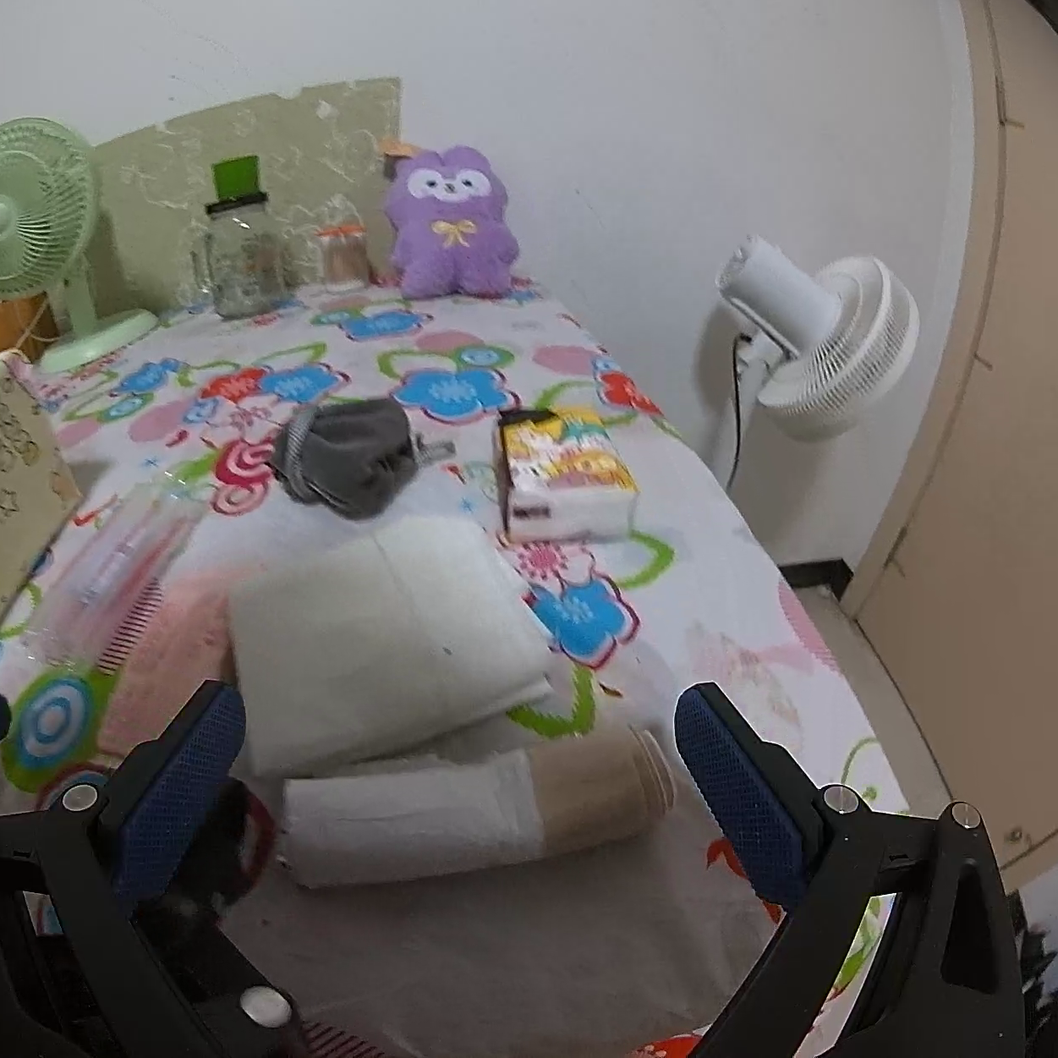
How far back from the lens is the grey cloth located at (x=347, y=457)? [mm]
I'd say 202 mm.
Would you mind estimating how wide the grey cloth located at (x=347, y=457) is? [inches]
I'd put it at 2.5 in.
